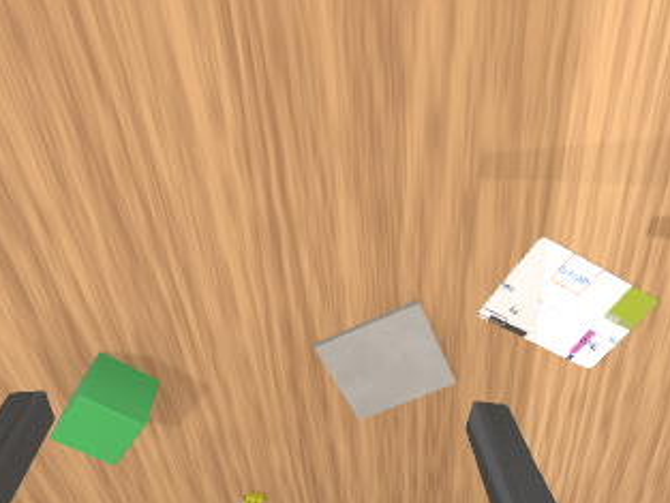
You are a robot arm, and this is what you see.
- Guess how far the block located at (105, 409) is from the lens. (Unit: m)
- 0.255 metres
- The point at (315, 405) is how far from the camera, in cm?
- 31.4 centimetres
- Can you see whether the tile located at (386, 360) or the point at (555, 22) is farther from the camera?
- the tile located at (386, 360)
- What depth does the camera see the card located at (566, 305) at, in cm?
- 29.4 centimetres
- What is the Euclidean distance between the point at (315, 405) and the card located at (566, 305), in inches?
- 6.1 inches
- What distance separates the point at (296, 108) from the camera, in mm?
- 237 millimetres
